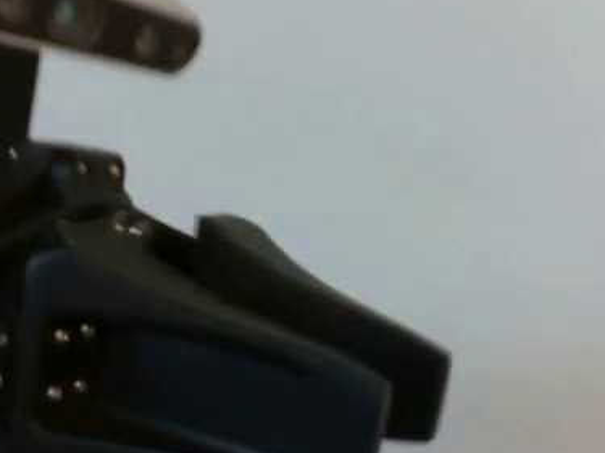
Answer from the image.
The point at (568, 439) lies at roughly 0.609 meters from the camera.
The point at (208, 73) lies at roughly 0.612 meters from the camera.
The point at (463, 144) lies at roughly 0.538 meters from the camera.
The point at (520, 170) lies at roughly 0.527 meters from the camera.
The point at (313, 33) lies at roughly 0.555 meters from the camera.
